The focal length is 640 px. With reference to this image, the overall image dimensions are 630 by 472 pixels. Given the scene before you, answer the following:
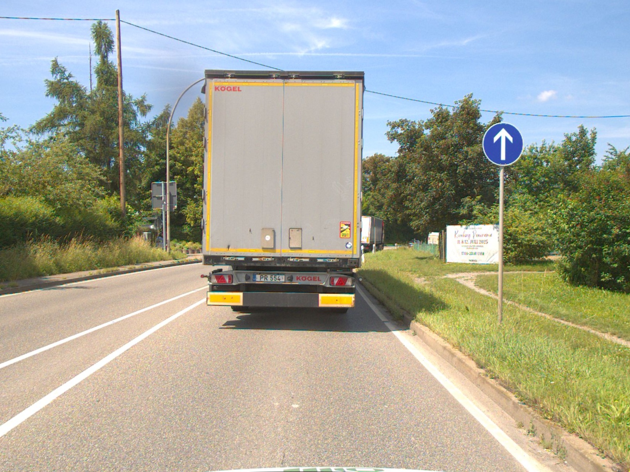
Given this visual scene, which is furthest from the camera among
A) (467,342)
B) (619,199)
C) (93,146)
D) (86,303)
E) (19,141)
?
(93,146)

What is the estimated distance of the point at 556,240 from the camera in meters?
20.6

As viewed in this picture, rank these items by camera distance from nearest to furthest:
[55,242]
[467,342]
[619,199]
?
[467,342] → [619,199] → [55,242]

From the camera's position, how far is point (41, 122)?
38423mm

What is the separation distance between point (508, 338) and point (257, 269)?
593 centimetres

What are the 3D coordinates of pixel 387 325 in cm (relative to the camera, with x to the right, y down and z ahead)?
(122, 144, 1084)

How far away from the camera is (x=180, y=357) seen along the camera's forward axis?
7.80 metres

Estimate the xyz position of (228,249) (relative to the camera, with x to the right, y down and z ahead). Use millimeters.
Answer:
(-1368, 209, 10030)

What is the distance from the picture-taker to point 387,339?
9550mm

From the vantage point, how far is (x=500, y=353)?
7.09 metres

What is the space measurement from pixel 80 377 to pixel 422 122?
38550 millimetres

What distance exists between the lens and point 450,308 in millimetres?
11230

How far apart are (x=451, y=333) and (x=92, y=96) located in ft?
114

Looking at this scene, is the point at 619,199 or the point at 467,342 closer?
the point at 467,342

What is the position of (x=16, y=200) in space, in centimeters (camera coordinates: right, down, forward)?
(-1019, -117, 2148)

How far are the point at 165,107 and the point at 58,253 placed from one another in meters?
21.9

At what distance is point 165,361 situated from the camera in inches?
301

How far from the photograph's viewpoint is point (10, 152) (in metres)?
23.9

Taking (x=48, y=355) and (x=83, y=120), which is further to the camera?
(x=83, y=120)

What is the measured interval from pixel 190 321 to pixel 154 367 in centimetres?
391

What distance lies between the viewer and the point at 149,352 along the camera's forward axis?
809 cm

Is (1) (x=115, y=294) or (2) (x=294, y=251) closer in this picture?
(2) (x=294, y=251)

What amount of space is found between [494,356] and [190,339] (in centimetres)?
440
